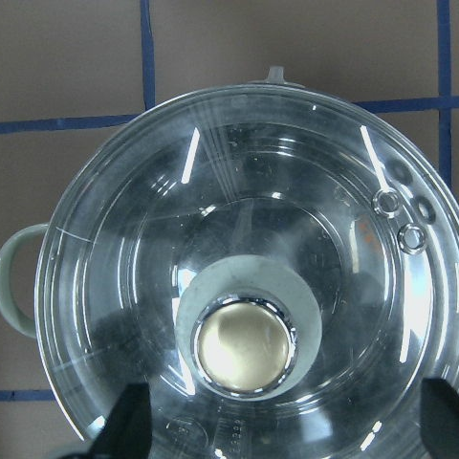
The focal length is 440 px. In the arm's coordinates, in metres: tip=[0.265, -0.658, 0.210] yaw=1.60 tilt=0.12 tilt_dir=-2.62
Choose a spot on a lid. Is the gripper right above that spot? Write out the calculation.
Lid: pixel (301, 319)
Spot straight below the gripper: (282, 379)
Error right in the image: about 0.010 m
Error up in the image: about 0.019 m
Image right, in the arm's axes = (cos(yaw), sin(yaw)) = (cos(1.60), sin(1.60)) = (-0.029, 1.000)
Image up, in the arm's axes = (-sin(yaw), cos(yaw)) = (-1.000, -0.029)
Move = error right * image right + error up * image up = 0.010 * (-0.029, 1.000) + 0.019 * (-1.000, -0.029) = (-0.019, 0.009) m
New position = tip + move = (0.265, -0.658) + (-0.019, 0.009) = (0.246, -0.649) m
Distance to move = sqrt((-0.019)^2 + 0.009^2) = 0.021 m
Lined up (within 0.02 m)? 0.021 >= 0.02, so no
